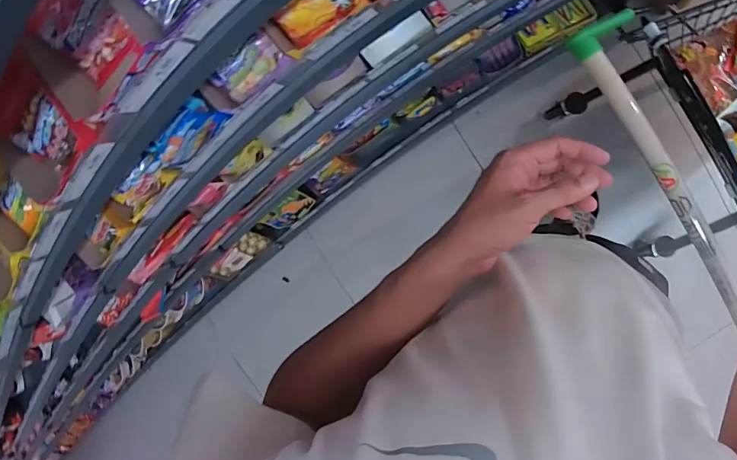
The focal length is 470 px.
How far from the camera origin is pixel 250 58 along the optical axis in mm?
612

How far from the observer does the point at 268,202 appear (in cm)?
116.0

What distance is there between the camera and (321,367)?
36.9cm

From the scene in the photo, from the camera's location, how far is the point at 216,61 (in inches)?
18.23

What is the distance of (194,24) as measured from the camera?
1.297 ft

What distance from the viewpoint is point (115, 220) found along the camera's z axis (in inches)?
28.30

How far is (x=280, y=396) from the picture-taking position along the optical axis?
1.266 feet

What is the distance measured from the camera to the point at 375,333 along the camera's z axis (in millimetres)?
355

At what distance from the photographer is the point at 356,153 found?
127.9 centimetres

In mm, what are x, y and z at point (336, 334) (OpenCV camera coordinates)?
(-28, 83, 375)

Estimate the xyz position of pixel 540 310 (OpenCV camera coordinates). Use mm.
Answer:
(117, 56, 305)
